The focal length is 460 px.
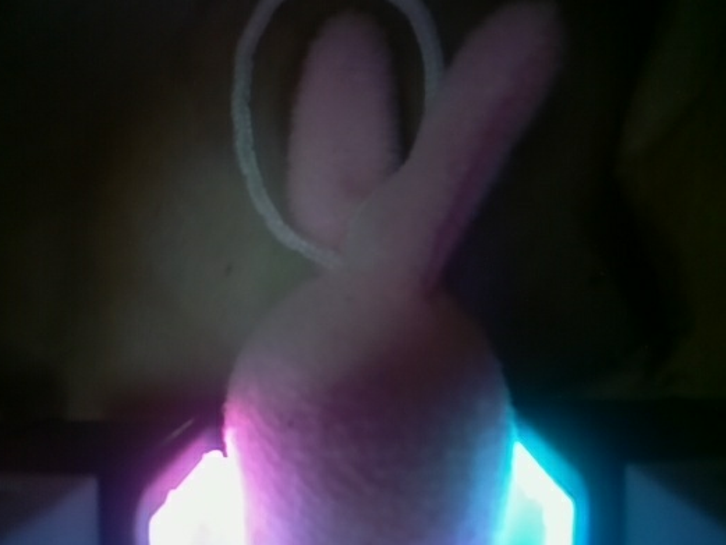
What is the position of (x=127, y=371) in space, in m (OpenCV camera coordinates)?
(-0.038, 0.016, 0.071)

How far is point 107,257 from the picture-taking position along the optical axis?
2.79 inches

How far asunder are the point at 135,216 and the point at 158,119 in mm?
16

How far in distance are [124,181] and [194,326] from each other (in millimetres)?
26

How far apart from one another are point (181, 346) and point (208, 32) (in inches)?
1.95

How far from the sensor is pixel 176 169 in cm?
7.2

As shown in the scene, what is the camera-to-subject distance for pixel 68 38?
0.068m

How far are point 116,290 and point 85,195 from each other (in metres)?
0.016

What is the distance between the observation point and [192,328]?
0.073 metres

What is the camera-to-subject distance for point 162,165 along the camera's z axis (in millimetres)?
72

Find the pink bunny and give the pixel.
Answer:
(369, 431)

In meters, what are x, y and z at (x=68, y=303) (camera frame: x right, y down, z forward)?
(-0.047, 0.005, 0.070)

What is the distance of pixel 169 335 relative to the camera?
0.072 metres

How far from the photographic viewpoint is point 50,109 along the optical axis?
0.069 m

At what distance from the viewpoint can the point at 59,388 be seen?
2.77 inches
